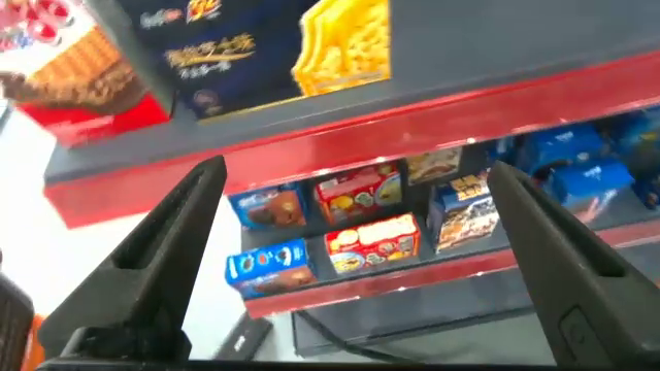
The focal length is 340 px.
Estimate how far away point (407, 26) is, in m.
0.298
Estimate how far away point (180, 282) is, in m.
0.091
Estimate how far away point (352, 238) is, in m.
0.563
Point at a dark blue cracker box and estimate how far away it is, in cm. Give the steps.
Pixel: (266, 271)
Opposite edges: (227, 281), (308, 261)
Size in pixels = √((308 - 227)² + (281 - 261)²) = 83 px
Physical size ≈ 13.7 cm
Distance = focal length · physical size / size in pixels = 340 · 13.7 / 83 = 56.1 cm
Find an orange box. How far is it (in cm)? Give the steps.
Pixel: (382, 241)
Opposite edges: (329, 254), (419, 232)
Size in pixels = √((419 - 329)² + (254 - 232)²) = 93 px
Physical size ≈ 14.9 cm
Distance = focal length · physical size / size in pixels = 340 · 14.9 / 93 = 54.5 cm
